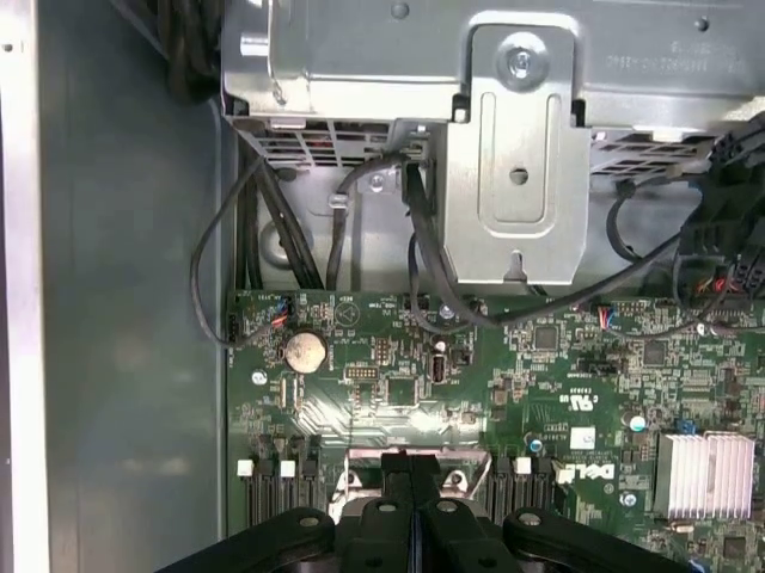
Question: Please work out how wide the metal bracket @ (514, 170) is. Report lengths in inches. Digits only.
Answer: 1.9

Question: longest dimension the metal bracket @ (514, 170)
Report lengths in inches. Digits only.
Answer: 3.0

